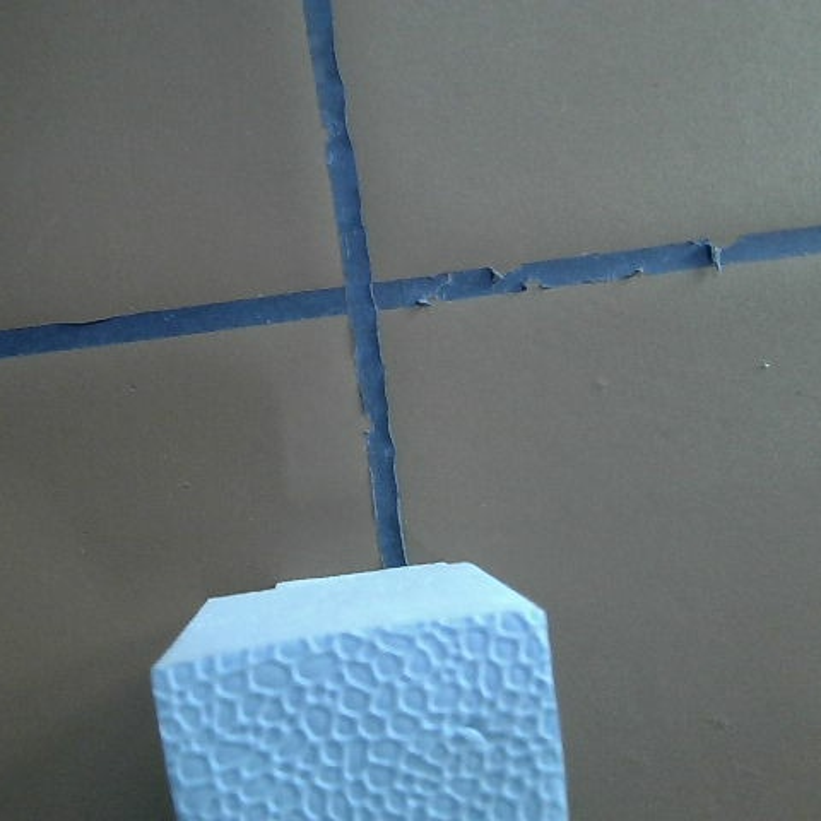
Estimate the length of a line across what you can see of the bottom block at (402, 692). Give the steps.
Actual size ≈ 7.9 cm
Edge pixels: (154, 692), (553, 692)
Size in the image = 553 − 154 = 399 px
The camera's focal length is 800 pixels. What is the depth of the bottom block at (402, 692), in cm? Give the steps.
Depth = focal length × actual size / size in the image = 800 × 7.9 / 399 = 15.8 cm
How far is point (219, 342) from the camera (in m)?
0.280
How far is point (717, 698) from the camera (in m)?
0.281
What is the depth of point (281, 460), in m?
0.280
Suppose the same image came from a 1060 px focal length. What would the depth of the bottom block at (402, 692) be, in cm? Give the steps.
Depth = focal length × actual size / size in the image = 1060 × 7.9 / 399 = 21.0 cm
